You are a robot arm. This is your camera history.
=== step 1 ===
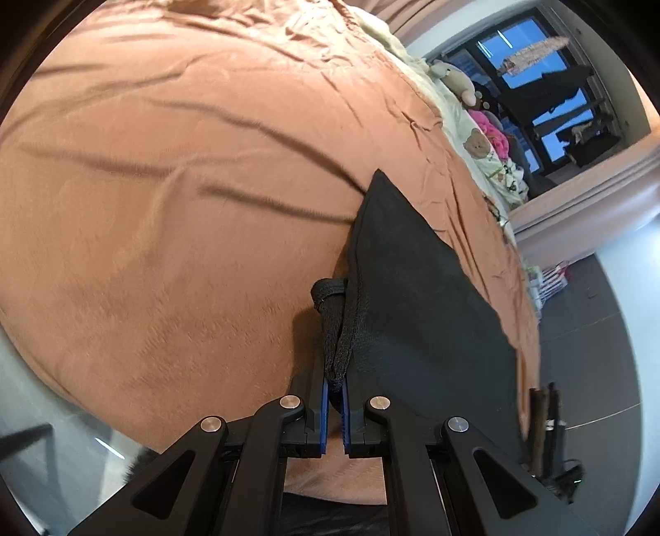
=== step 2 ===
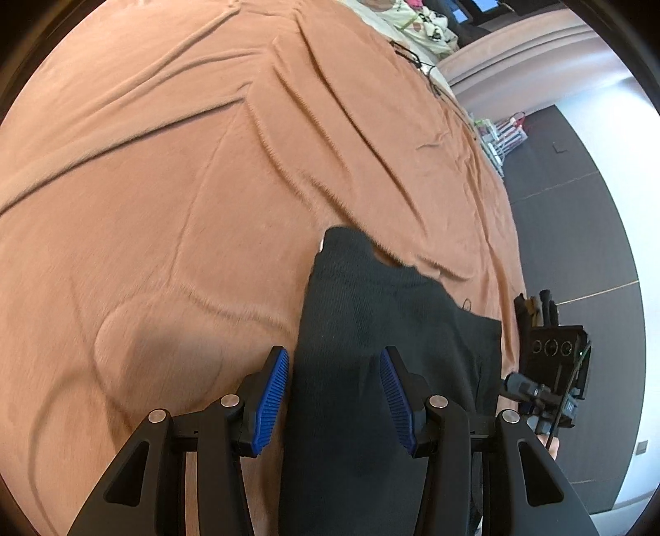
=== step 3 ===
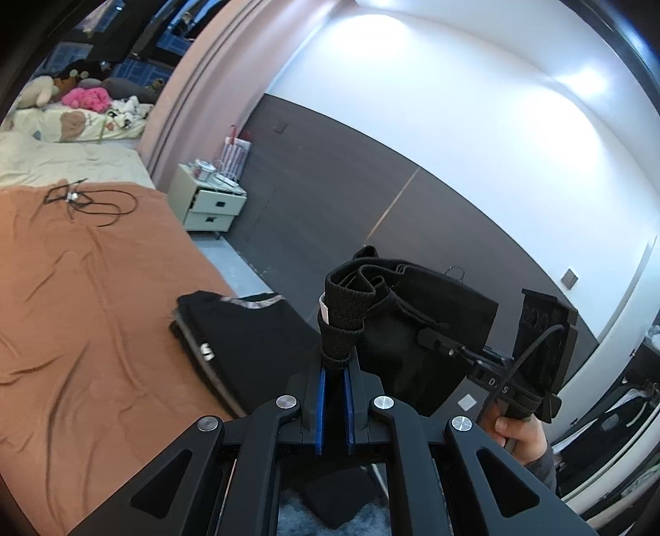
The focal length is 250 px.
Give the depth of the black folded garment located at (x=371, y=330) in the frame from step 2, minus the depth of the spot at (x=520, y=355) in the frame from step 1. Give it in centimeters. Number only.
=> -37.5
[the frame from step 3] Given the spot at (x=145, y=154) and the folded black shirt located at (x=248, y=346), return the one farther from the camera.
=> spot at (x=145, y=154)
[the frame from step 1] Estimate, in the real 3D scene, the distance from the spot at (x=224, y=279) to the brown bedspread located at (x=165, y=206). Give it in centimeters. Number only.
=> 5.6
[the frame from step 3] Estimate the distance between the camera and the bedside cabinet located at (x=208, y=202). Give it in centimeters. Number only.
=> 135.2
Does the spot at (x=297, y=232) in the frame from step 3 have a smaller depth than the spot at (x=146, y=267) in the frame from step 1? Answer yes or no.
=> No.
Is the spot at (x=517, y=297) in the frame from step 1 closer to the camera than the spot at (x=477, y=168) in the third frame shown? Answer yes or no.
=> Yes.
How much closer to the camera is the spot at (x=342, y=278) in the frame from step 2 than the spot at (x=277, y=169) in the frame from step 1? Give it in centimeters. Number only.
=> 5.2
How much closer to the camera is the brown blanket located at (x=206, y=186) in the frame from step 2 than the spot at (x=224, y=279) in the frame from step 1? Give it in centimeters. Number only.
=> 2.0
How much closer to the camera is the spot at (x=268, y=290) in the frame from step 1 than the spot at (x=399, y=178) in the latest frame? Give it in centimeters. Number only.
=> 107.2
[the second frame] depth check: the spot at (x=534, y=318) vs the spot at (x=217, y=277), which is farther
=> spot at (x=534, y=318)
